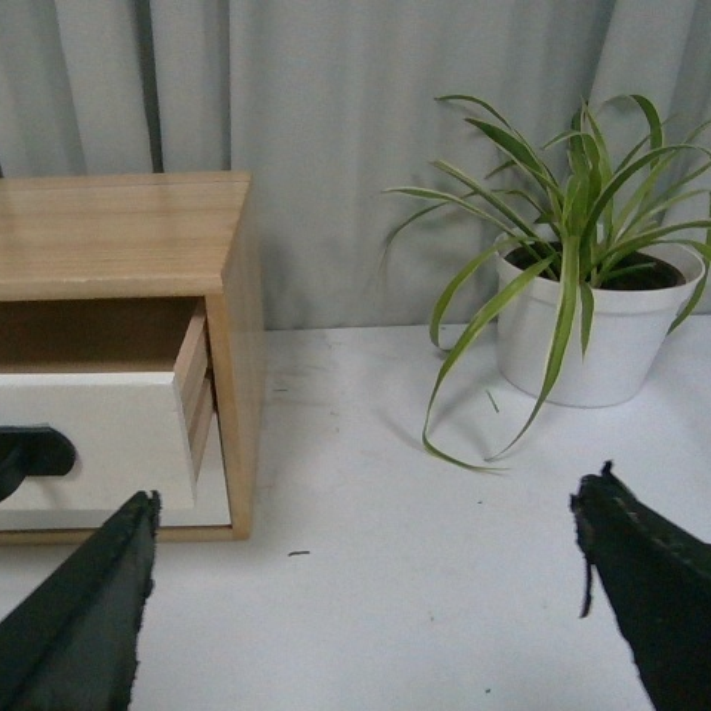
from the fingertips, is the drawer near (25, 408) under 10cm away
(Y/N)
N
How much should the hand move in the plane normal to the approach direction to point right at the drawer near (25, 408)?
left 12.9cm; down 8.1cm
